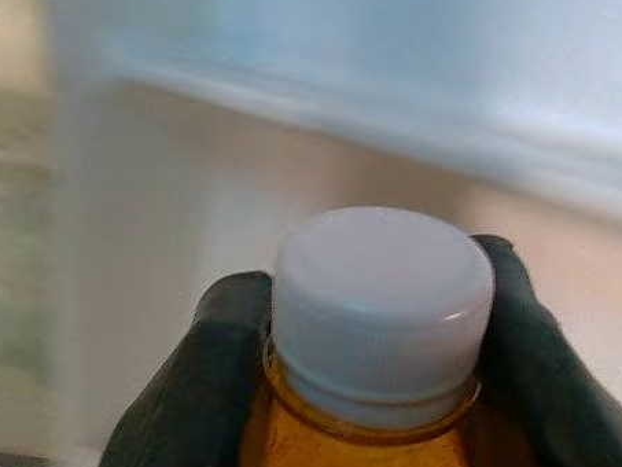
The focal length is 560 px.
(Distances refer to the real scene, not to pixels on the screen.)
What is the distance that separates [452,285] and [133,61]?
19.6 cm

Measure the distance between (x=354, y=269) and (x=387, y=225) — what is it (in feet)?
0.046

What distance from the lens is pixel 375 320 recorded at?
2.36 inches

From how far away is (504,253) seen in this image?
86 mm

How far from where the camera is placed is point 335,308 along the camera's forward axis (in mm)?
61

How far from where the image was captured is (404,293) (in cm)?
6.3

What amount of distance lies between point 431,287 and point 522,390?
0.59 inches

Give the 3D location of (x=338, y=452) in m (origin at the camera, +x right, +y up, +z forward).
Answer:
(0.003, -0.028, 0.068)

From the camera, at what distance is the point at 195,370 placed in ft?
0.207

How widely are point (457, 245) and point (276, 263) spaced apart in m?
0.025

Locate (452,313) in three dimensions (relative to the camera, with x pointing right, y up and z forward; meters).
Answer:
(0.016, -0.009, 0.062)

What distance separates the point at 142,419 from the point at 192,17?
20.3cm

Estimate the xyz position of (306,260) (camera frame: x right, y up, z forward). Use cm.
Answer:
(-0.1, -0.3, 6.9)

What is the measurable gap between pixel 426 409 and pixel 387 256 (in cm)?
1.9

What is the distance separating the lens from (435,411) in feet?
0.217

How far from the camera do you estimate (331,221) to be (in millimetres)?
79

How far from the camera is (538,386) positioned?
0.060 metres

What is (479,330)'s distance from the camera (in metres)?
0.066
